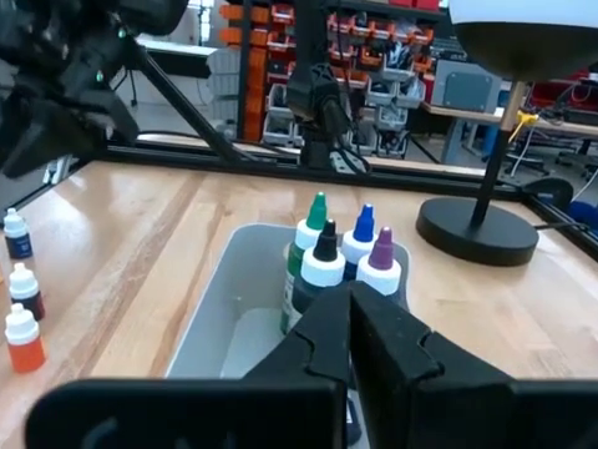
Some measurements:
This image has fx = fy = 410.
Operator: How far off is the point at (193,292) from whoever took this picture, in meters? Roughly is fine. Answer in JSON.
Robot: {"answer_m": 0.37}
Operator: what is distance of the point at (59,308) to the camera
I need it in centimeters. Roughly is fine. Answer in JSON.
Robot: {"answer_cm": 33}
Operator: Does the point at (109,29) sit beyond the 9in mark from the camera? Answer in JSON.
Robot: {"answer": true}
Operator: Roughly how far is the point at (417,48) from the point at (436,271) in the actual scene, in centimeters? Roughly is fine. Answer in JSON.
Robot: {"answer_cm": 193}
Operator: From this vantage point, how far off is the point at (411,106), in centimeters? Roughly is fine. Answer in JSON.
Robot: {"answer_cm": 213}
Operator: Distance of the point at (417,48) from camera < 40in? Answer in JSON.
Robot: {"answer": false}
